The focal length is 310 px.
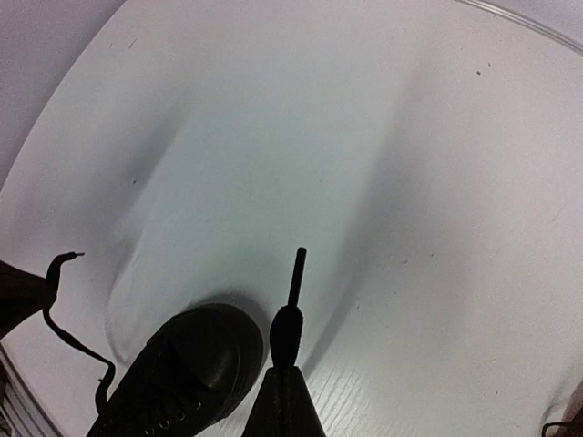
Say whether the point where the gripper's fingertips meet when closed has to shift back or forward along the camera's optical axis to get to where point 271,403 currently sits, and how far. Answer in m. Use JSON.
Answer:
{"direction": "back", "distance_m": 0.022}

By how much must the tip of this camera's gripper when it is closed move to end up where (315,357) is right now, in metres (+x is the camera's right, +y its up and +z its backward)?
(0.021, -0.052, -0.125)

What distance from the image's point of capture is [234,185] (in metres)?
0.27

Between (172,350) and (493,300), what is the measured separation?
0.783 feet

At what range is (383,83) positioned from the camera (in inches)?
10.31

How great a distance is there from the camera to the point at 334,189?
249 millimetres

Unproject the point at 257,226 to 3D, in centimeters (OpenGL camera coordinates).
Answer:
(-2.3, -0.6, -25.8)

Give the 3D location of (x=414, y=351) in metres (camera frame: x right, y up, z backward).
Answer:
(0.094, -0.096, -0.201)

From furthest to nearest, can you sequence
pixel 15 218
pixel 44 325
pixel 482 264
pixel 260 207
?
pixel 15 218 > pixel 44 325 > pixel 260 207 > pixel 482 264

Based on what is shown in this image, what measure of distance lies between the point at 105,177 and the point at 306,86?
0.25 meters

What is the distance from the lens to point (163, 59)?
35.6 cm

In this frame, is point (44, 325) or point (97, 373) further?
point (44, 325)

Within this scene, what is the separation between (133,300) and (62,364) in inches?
5.98

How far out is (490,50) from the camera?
24.1cm

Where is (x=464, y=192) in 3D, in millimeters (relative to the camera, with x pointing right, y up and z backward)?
(141, 21, -219)

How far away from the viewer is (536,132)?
0.21 m

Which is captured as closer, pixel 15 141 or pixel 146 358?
pixel 146 358

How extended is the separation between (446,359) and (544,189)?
0.16 metres

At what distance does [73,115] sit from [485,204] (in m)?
0.53

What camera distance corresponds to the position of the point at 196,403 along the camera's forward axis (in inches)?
7.29

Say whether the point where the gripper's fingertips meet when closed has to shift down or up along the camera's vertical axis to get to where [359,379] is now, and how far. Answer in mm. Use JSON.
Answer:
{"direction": "down", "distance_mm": 66}

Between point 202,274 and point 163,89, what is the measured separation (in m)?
0.23

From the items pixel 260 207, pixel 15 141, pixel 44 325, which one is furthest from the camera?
pixel 15 141

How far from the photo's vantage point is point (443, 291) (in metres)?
0.21

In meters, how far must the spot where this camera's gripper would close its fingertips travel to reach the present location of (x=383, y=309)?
0.14

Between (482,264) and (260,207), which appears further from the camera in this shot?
(260,207)

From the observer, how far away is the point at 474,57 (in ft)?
0.80
